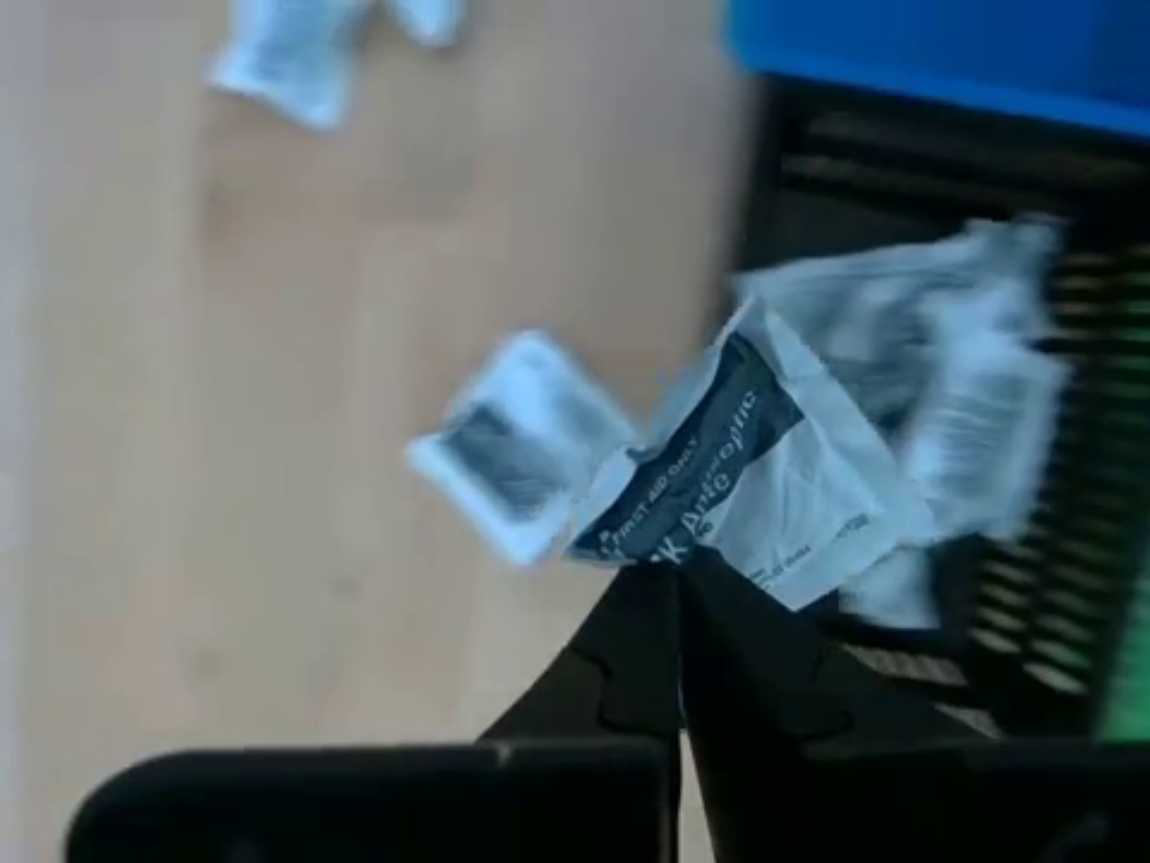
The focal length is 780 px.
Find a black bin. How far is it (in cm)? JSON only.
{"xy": [880, 169], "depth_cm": 19.5}
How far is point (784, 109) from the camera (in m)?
0.176
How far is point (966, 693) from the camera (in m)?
0.226
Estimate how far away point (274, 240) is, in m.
0.227
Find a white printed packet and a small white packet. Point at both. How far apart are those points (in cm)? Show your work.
White printed packet: pixel (763, 480), depth ≈ 11.8 cm
Small white packet: pixel (537, 423), depth ≈ 22.9 cm
Gap in the image plane ≈ 4.4 cm
Depth gap = 22.9 - 11.8 = 11.1 cm
Distance = sqrt(gap in the image plane^2 + depth gap^2) = sqrt(4.4^2 + 11.1^2) = 11.9 cm
